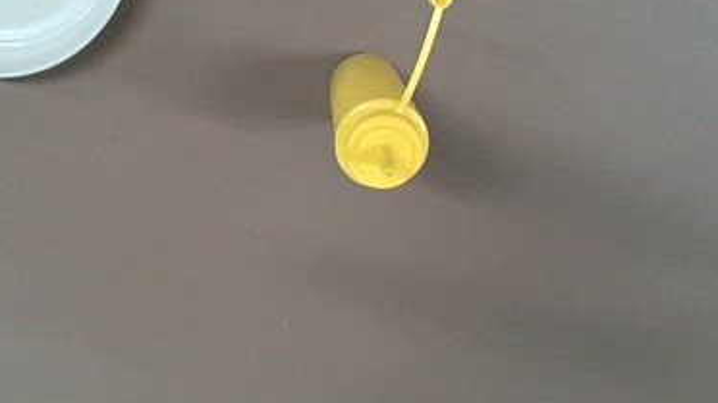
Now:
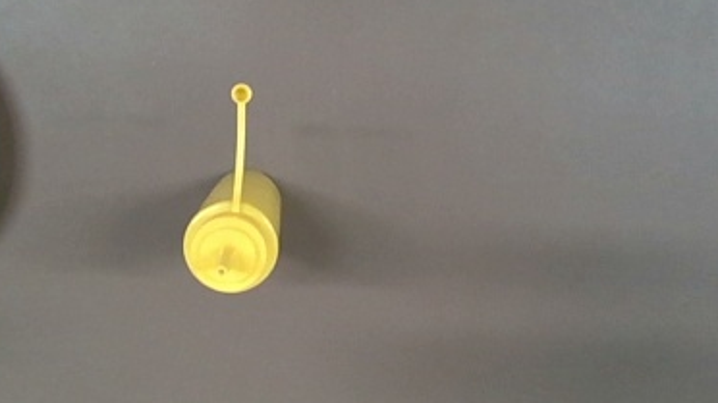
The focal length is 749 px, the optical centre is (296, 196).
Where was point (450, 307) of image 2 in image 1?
[523, 234]
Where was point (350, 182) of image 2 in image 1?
[470, 93]
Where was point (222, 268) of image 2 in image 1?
[376, 165]
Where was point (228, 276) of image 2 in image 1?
[381, 175]
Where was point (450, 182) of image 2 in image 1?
[565, 119]
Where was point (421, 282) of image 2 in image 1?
[504, 205]
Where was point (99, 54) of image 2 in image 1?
out of view
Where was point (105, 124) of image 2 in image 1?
out of view
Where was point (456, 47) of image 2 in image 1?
out of view
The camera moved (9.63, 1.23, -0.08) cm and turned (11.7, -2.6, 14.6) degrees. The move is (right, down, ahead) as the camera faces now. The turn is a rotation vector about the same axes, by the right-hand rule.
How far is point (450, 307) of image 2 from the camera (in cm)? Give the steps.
In image 1: (523, 234)
Lens distortion: small
With the camera's turn undone = (523, 234) rotated by (-11.7, 2.6, -14.6) degrees = (589, 325)
Parallax in x = 589 − 450 = 139 px
Pixels from centre = 589 − 296 = 293 px
Depth = (focal length × move right − pixels from centre × move ahead) / parallax = (749 × 9.63 − 293 × (-0.08)) / 139 = (7212.87 − (-23.44)) / 139 = 7236.31 / 139 = 52.1 cm
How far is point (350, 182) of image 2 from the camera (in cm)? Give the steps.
In image 1: (470, 93)
Lens distortion: small
With the camera's turn undone = (470, 93) rotated by (-11.7, 2.6, -14.6) degrees = (491, 200)
Parallax in x = 491 − 350 = 141 px
Pixels from centre = 491 − 296 = 195 px
Depth = (focal length × move right − pixels from centre × move ahead) / parallax = (749 × 9.63 − 195 × (-0.08)) / 141 = (7212.87 − (-15.6)) / 141 = 7228.47 / 141 = 51.3 cm
